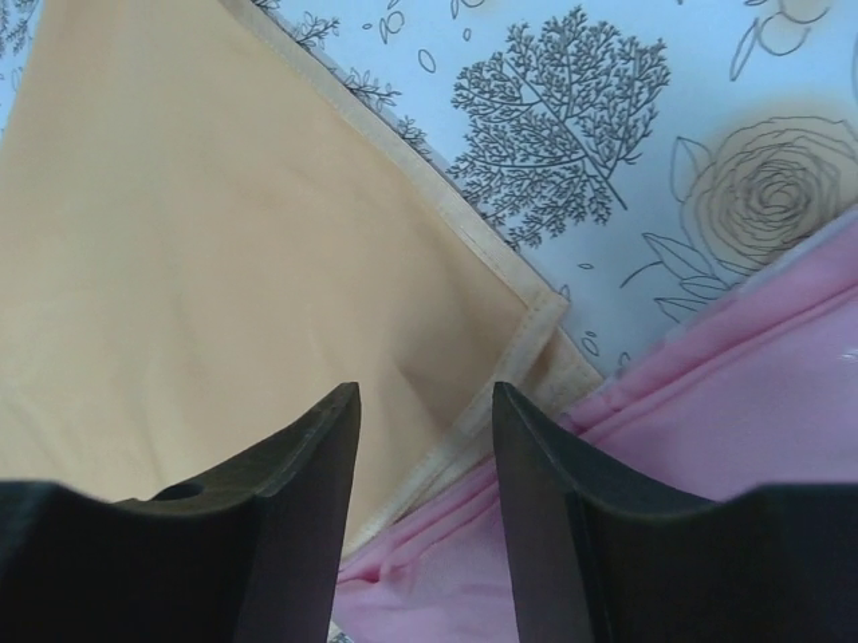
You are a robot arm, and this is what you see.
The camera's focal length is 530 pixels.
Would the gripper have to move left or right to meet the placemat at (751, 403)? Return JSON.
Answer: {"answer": "right"}
